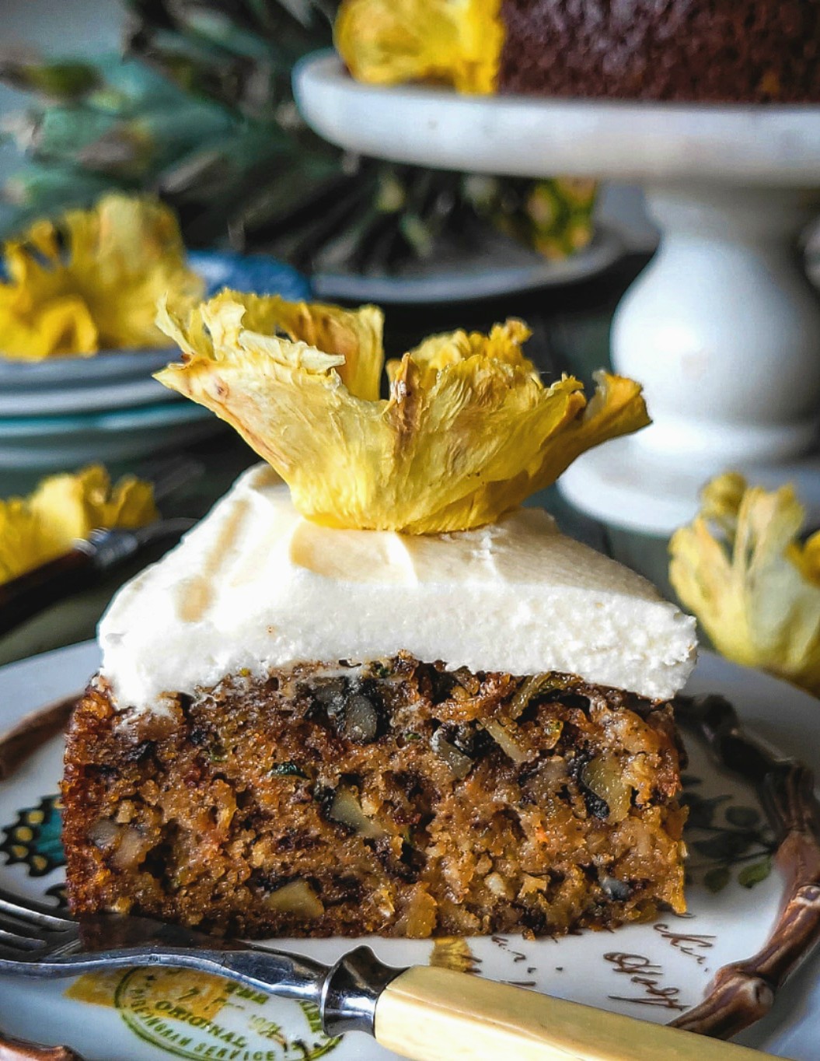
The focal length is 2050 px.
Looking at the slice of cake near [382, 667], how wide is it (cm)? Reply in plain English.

8.9 cm, roughly.

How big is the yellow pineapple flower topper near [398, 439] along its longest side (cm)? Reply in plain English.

7.0 cm end to end.

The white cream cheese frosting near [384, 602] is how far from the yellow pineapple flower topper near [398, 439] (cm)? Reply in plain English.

Roughly 2.4 cm.

